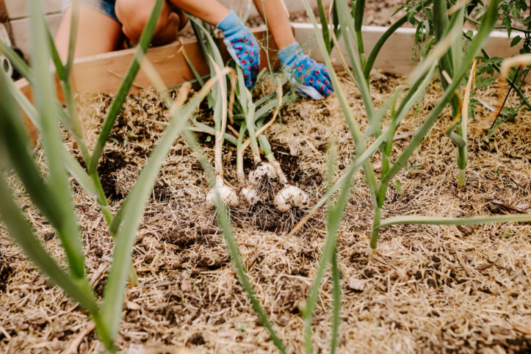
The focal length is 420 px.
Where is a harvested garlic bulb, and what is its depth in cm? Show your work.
Pixel: (290, 198)
Edges: (274, 203), (307, 194)
Size in pixels = sqrt((307 - 274)^2 + (203 - 194)^2) = 34 px
True size ≈ 6.4 cm
Depth = focal length * true size / size in pixels = 420 * 6.4 / 34 = 79.1 cm
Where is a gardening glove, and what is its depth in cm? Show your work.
Pixel: (241, 46)
Edges: (227, 14), (256, 81)
Size in pixels = sqrt((256 - 227)^2 + (81 - 14)^2) = 73 px
True size ≈ 18.6 cm
Depth = focal length * true size / size in pixels = 420 * 18.6 / 73 = 107.0 cm
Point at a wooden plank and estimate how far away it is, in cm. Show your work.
Pixel: (119, 62)
Edges: (22, 91), (271, 43)
Size in pixels = sqrt((271 - 22)^2 + (91 - 43)^2) = 254 px
True size ≈ 66.4 cm
Depth = focal length * true size / size in pixels = 420 * 66.4 / 254 = 109.8 cm
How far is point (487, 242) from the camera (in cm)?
71.2
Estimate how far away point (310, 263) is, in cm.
70.9
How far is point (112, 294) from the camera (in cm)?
47.8
